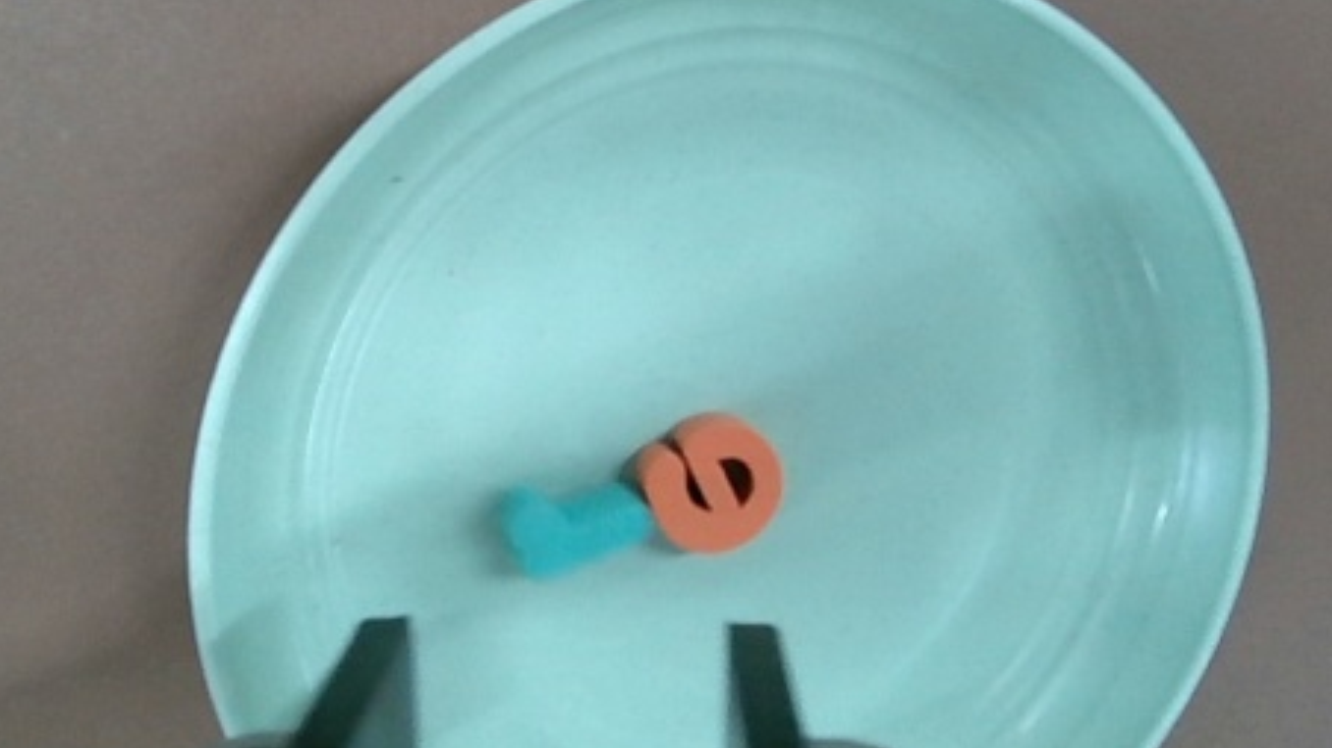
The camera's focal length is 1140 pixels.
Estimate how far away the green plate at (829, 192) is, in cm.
19.8
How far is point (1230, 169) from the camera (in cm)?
24.1
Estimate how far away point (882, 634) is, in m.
0.235
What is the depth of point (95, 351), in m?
0.192
